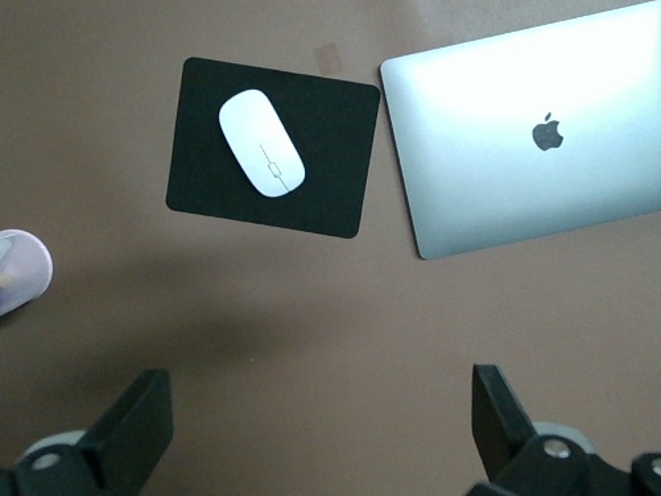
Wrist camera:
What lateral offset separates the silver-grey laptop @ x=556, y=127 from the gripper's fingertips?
right: 21.3 cm
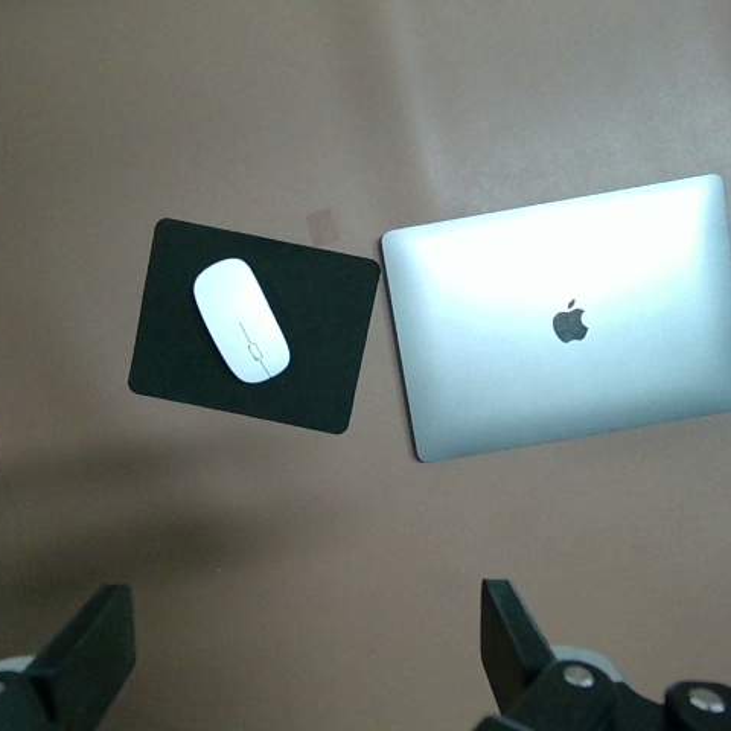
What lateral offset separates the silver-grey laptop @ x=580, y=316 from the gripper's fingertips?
right: 21.6 cm
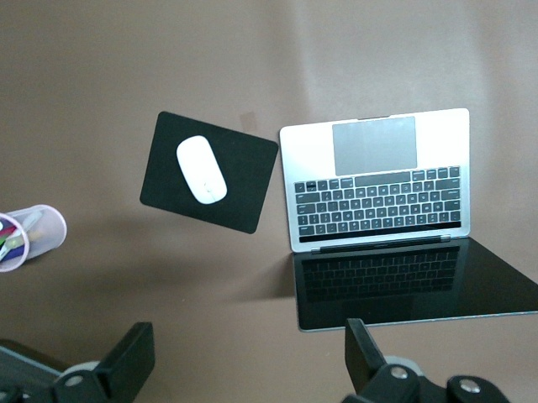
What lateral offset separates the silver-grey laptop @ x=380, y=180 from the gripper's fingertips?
right: 18.7 cm
